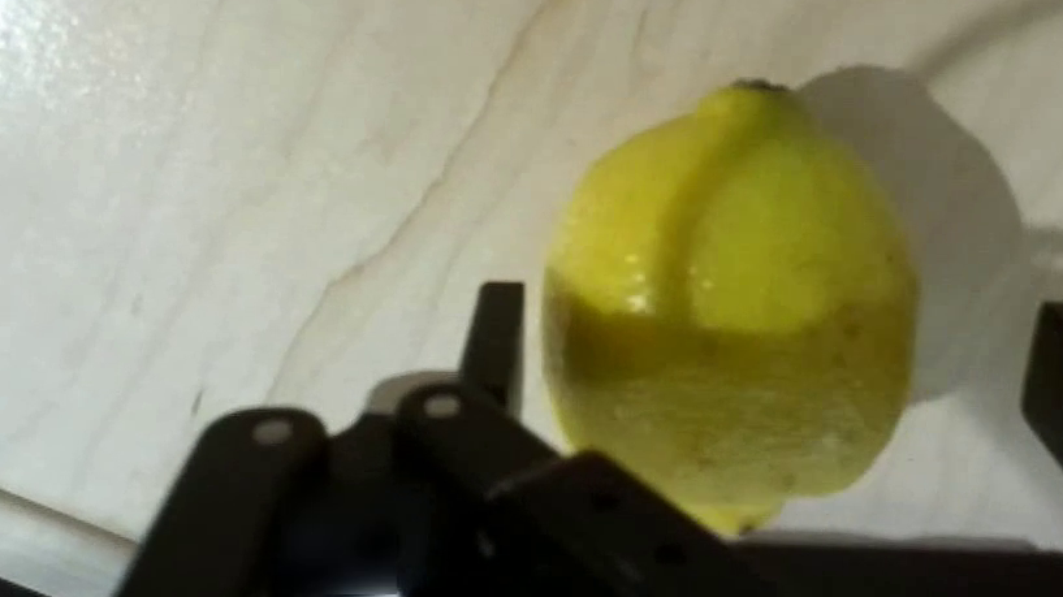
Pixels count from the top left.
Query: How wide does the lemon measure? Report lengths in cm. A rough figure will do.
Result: About 6 centimeters.
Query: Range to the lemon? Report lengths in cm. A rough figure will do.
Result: About 15 centimeters.
